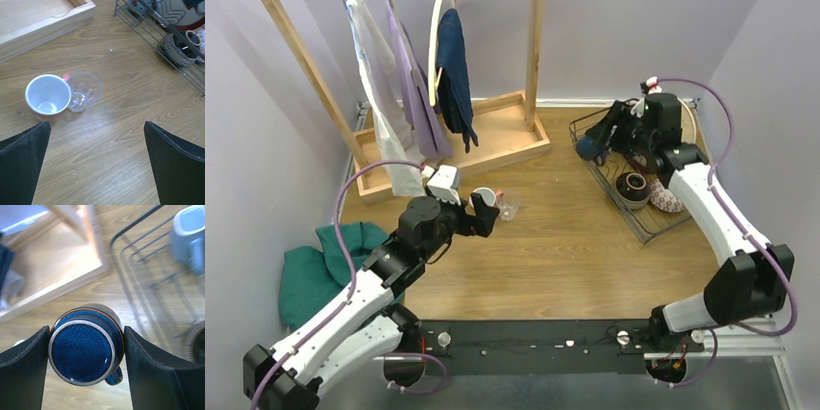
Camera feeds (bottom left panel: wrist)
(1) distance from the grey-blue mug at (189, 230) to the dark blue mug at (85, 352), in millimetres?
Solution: 228 millimetres
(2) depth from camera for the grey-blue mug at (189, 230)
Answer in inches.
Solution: 9.4 inches
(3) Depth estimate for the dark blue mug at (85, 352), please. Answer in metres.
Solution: 0.119 metres
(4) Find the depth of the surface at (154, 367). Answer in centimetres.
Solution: 7.1 centimetres
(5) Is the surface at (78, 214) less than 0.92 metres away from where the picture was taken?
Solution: yes
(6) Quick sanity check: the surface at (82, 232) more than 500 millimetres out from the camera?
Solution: no
